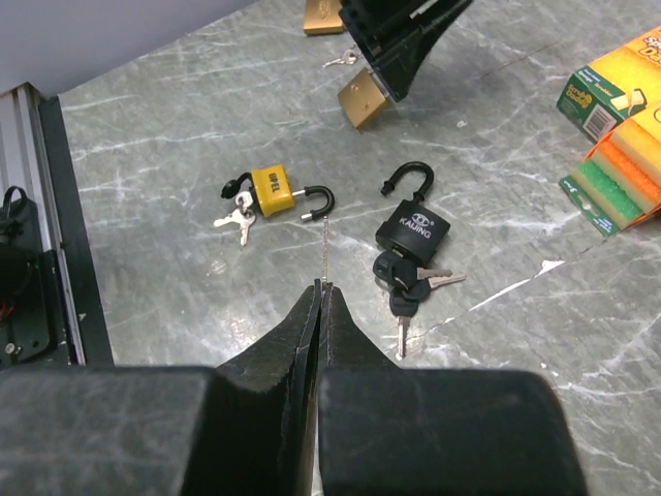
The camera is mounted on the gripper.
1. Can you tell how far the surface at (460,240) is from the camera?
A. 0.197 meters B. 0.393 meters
B
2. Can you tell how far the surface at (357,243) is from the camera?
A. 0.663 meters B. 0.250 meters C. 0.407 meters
C
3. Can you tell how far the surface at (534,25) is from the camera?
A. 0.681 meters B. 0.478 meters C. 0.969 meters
B
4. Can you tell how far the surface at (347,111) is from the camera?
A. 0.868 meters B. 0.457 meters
B
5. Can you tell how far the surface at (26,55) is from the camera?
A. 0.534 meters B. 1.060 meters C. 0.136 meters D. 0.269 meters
A
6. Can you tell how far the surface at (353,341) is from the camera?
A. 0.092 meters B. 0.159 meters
A
